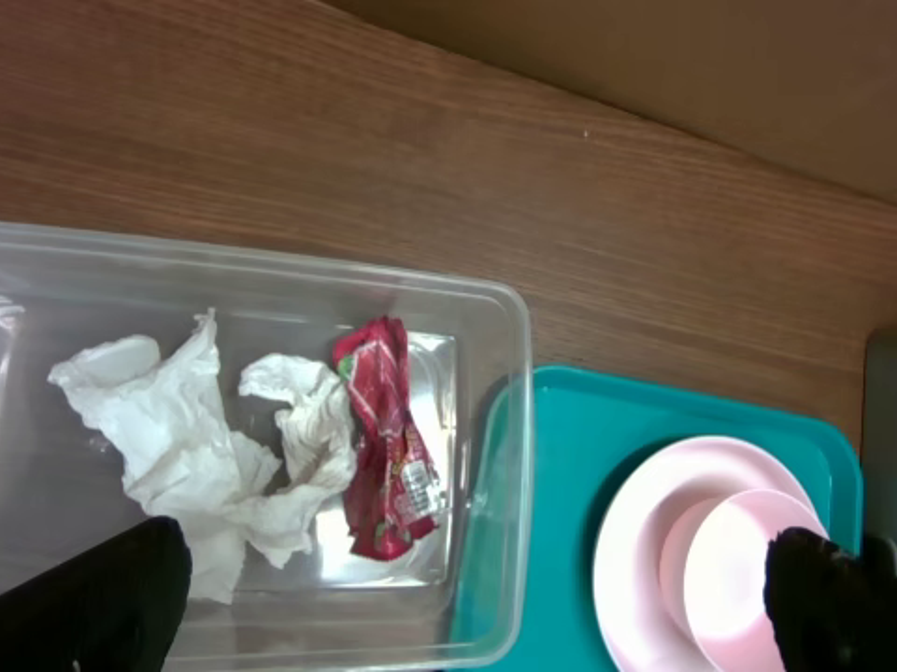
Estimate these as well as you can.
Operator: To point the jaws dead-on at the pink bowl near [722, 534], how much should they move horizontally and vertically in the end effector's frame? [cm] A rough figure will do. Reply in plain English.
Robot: To line the gripper up with the pink bowl near [722, 534] in its own frame, it should move 16cm right and 21cm down.
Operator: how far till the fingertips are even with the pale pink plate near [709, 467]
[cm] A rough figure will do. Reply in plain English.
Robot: Only counting the approach direction, the pale pink plate near [709, 467] is forward of the fingertip plane by 27cm.
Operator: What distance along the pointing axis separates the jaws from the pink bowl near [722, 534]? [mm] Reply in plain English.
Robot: The pink bowl near [722, 534] lies ahead of the gripper tips, along the gripper axis, by 222mm.
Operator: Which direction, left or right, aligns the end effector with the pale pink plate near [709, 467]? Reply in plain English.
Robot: Measured against the claw, the pale pink plate near [709, 467] lies right.
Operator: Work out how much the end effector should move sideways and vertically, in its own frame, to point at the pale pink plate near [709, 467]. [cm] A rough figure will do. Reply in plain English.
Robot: To line the gripper up with the pale pink plate near [709, 467] in its own frame, it should move 16cm right and 20cm down.
